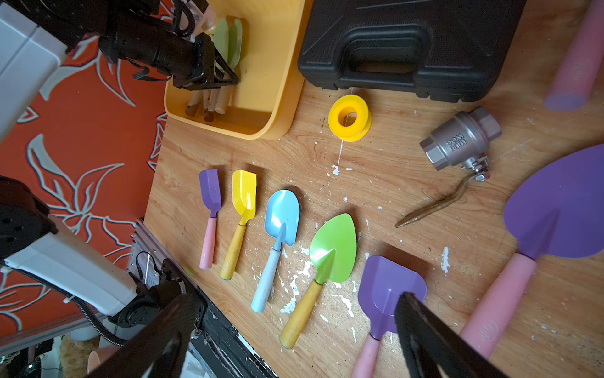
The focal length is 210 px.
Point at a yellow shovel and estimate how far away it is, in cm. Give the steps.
Position in the image: (244, 179)
Opposite edges: (233, 273), (247, 171)
Span in the image = √((247 − 233)² + (273 − 171)²) = 103 px
True span ≈ 19.0 cm
Distance = focal length × true span ÷ span in the image = 210 × 19.0 ÷ 103 = 38.7 cm
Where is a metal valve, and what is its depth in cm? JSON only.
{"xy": [458, 143], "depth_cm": 21.9}
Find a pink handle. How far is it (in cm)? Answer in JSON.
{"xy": [487, 323], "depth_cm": 20.5}
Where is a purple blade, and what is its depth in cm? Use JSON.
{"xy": [208, 176], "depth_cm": 47.4}
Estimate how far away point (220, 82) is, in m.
0.427
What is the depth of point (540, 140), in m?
0.217
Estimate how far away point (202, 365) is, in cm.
47.7
